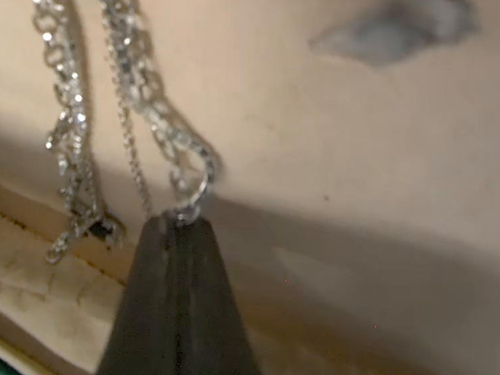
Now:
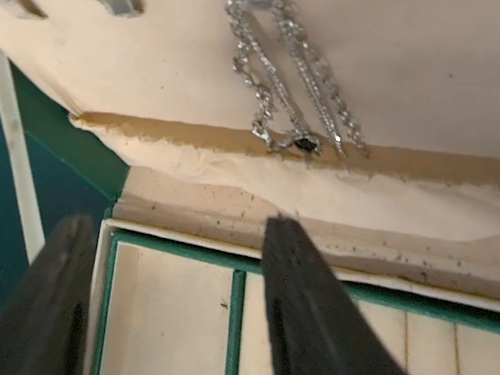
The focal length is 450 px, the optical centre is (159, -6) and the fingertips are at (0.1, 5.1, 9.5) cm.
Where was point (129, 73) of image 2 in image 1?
out of view
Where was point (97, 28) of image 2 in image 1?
out of view
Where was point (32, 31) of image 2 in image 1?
out of view
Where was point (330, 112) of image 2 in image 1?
[148, 193]
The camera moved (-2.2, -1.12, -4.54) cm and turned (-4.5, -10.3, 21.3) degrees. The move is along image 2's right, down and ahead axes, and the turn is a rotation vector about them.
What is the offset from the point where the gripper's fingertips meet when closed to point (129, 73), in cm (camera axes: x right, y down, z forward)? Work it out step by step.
Match in image 1: out of view, so can't triangulate
Depth by eye ≈ 16.8 cm
Right of the camera ≈ -1.1 cm
Down from the camera ≈ 2.8 cm
From the fingertips = (right, down, depth) - fingertips = (-1.1, 2.8, 16.8) - (0.1, 5.1, 9.5) = (-1.2, -2.3, 7.3) cm
Would the fingertips close on that exact spot? no
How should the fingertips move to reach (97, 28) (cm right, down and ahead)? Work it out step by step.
Match in image 1: out of view, so can't triangulate
Depth by eye ≈ 14.7 cm
Right of the camera = (x - centre x) · depth / focal length = (97 - 159) · 14.7 / 450 = -2.0 cm
Down from the camera = (y - centre y) · depth / focal length = (28 - (-6)) · 14.7 / 450 = 1.1 cm
From the fingertips = (right, down, depth) - fingertips = (-2.0, 1.1, 14.7) - (0.1, 5.1, 9.5) = (-2.1, -4.0, 5.2) cm
Would the fingertips close on that exact spot? no
